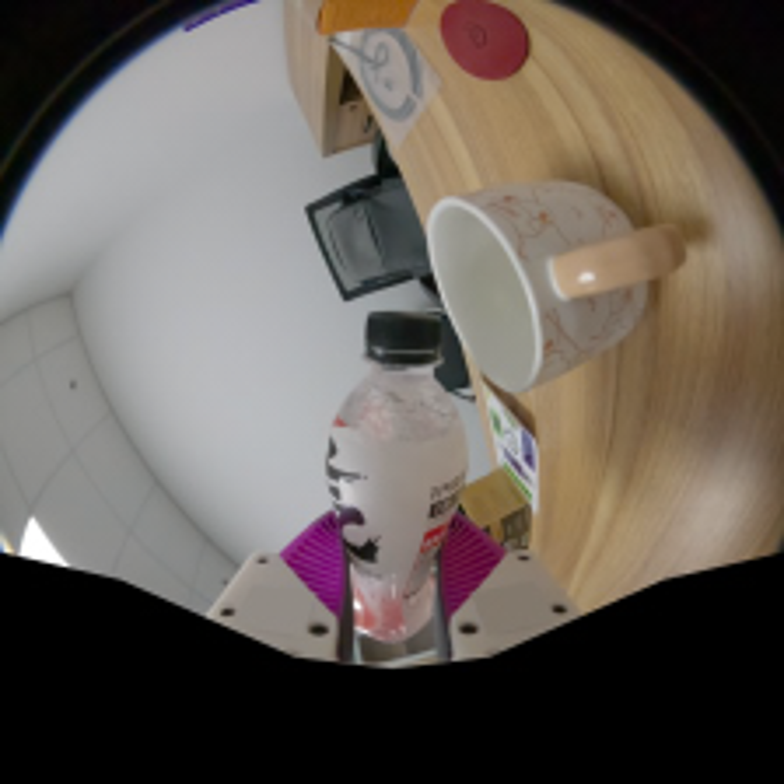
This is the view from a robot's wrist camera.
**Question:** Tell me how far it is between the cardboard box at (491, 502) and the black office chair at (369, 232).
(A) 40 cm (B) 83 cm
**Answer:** B

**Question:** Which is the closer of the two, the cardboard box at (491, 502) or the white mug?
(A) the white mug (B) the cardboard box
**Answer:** A

